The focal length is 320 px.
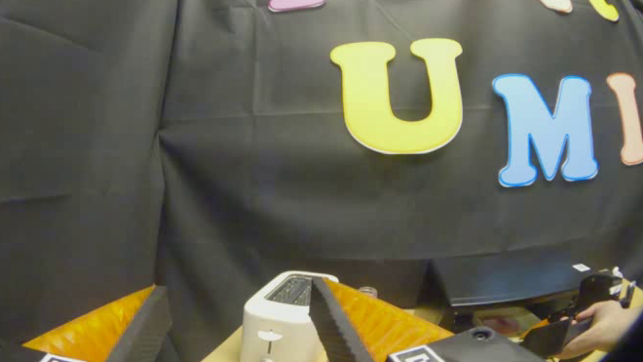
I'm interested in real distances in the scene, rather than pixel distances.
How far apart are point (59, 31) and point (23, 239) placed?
0.54m

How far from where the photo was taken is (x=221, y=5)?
0.90 metres

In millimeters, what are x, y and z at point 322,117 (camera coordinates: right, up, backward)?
(8, 189, -817)

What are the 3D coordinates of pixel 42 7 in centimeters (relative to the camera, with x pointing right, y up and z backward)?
(-58.3, 43.5, -36.9)

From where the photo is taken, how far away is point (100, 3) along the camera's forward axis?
543mm

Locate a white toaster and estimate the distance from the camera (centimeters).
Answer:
[277,332], 45.3 centimeters

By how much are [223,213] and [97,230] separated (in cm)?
36.6

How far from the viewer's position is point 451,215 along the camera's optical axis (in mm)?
757

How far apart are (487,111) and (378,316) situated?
0.79 m

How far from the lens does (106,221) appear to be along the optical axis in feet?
2.00

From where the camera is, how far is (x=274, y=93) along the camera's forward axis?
846 mm

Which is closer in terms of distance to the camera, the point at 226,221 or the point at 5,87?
the point at 5,87

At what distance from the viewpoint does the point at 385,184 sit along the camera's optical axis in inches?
31.12

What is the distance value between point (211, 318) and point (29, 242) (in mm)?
679

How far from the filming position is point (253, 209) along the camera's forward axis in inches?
33.39

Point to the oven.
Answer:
(506,278)

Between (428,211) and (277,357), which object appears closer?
(277,357)

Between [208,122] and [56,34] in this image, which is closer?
[56,34]

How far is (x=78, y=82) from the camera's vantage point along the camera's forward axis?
20.25 inches
